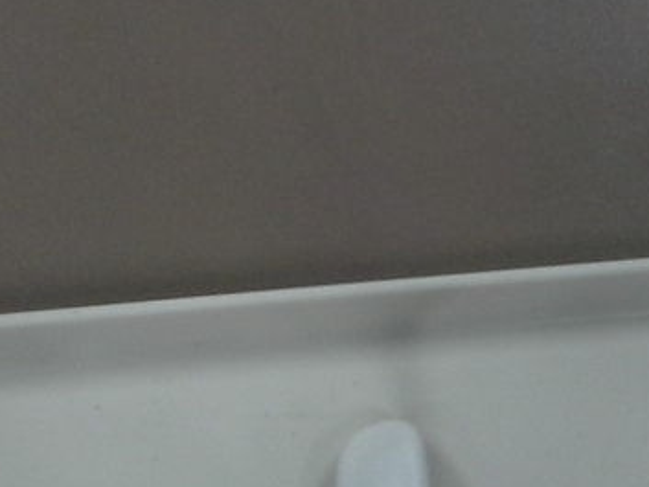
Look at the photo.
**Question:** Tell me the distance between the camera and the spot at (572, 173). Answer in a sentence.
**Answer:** Looking through the camera, the spot at (572, 173) is about 18.6 centimeters away.

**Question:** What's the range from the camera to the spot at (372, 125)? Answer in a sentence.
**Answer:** The distance from the camera to the spot at (372, 125) comes out to 18.8 centimeters.

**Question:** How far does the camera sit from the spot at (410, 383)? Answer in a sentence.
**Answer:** Looking through the camera, the spot at (410, 383) is about 17.2 centimeters away.

